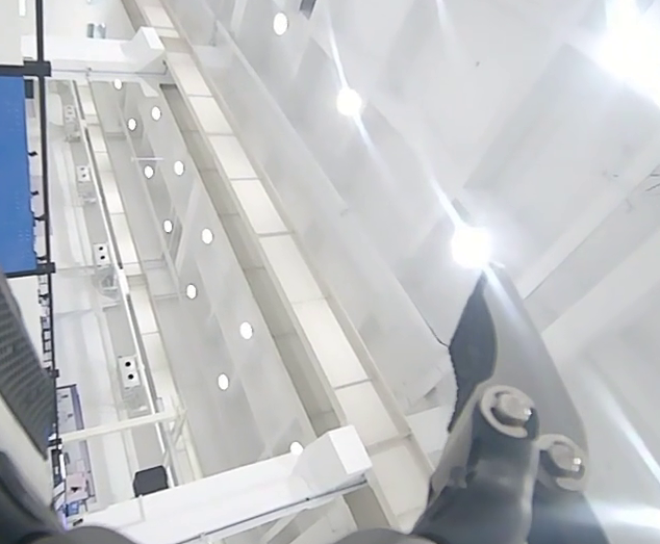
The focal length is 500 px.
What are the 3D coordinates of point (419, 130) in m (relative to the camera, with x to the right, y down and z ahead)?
(0.883, -1.427, 5.171)

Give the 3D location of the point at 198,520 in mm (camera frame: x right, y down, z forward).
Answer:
(-1263, 2428, 4774)

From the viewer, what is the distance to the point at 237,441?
717.4 cm

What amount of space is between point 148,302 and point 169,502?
12.048 feet

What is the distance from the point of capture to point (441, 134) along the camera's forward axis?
5046 mm

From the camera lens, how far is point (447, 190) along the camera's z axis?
510.9cm

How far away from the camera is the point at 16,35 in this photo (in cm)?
189.6

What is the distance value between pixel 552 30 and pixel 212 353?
19.277ft

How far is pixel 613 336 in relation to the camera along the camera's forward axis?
13.799ft

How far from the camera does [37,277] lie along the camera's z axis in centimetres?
298.5

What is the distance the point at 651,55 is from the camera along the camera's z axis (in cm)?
363.1

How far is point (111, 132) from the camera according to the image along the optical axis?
8.36m

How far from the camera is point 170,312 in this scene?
7.74m

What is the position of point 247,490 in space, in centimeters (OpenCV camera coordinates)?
(-82.4, 220.4, 503.4)
